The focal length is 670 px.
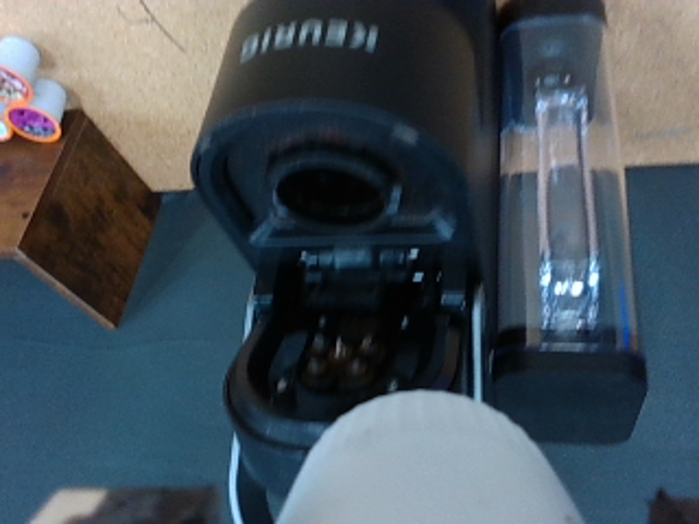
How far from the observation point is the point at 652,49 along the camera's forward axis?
0.53m

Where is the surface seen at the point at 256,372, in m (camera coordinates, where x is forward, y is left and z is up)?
(0.298, 0.047, -0.050)

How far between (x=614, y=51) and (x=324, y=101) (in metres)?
0.38

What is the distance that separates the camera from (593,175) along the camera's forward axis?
378 millimetres

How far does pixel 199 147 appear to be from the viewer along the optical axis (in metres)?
0.27

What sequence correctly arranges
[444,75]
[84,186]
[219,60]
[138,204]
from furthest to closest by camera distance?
[138,204], [84,186], [219,60], [444,75]

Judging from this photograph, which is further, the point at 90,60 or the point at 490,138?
the point at 90,60

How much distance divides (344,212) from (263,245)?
47 mm

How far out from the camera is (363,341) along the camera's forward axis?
298 millimetres

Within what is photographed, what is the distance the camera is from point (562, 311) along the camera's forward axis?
1.129ft

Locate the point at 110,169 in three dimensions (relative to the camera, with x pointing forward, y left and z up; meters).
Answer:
(0.713, 0.266, 0.097)

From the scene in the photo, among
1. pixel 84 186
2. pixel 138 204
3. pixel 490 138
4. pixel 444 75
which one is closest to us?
pixel 444 75

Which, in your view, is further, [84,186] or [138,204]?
[138,204]

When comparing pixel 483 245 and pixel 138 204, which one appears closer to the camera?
pixel 483 245

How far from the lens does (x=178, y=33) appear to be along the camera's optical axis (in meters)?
0.57

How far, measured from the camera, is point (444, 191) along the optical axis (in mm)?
278

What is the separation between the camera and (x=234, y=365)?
0.30 metres

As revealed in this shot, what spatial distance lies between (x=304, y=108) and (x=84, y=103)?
19.98 inches

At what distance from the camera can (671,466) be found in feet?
1.64

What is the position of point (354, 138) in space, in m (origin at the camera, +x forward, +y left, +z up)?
(0.263, 0.002, 0.048)

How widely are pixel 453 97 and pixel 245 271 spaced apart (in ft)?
1.48

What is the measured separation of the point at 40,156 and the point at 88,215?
0.232ft

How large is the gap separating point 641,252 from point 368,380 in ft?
1.33
